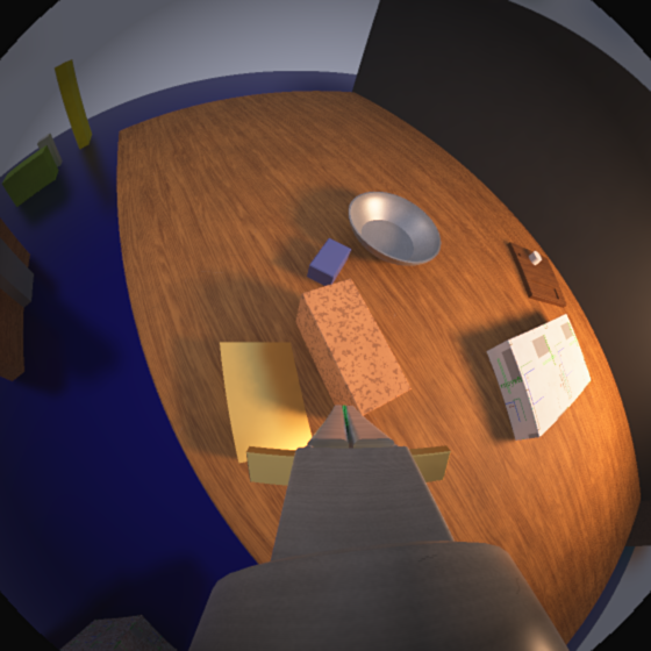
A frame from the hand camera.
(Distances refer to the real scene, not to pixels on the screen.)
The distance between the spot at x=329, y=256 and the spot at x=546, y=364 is 34.8 centimetres.
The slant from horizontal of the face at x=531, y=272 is 0°.
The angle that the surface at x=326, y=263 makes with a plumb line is 90°.
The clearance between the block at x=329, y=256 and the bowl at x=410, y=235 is 1.6 centimetres.
